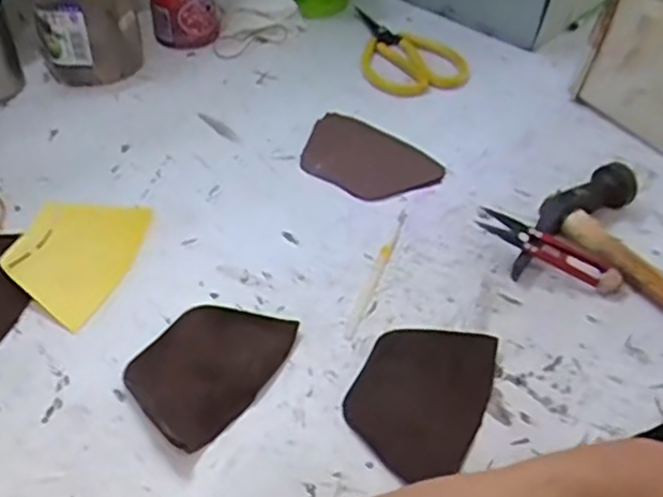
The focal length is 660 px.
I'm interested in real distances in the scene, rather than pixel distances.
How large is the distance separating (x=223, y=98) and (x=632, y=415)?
0.422 metres

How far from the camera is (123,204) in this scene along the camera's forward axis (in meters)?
0.496

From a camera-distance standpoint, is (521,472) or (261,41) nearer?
(521,472)

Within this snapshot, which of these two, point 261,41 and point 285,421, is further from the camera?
point 261,41

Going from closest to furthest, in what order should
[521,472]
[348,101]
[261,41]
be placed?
1. [521,472]
2. [348,101]
3. [261,41]

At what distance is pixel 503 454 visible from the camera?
0.360 metres

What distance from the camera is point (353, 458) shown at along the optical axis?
353 millimetres

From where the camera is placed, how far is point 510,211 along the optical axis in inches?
20.06

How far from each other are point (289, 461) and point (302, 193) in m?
0.216

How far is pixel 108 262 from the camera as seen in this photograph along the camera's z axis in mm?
447

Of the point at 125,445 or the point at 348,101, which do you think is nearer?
the point at 125,445

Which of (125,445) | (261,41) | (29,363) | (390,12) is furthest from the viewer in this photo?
(390,12)

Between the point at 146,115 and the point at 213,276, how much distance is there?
0.212m

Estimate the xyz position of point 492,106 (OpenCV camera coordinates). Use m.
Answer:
(0.140, -0.124, 0.577)

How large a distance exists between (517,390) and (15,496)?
27.5 cm

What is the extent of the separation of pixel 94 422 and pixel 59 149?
26.5 cm

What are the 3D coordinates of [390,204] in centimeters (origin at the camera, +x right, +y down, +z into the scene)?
(4.5, -3.4, 50.4)

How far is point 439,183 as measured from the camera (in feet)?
1.718

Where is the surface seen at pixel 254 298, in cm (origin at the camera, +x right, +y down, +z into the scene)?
(-5.0, 3.2, 43.2)

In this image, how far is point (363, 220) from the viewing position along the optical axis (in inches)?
19.21

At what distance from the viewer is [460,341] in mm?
404

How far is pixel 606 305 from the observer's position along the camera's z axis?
0.438m

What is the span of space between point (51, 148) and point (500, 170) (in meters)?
0.365
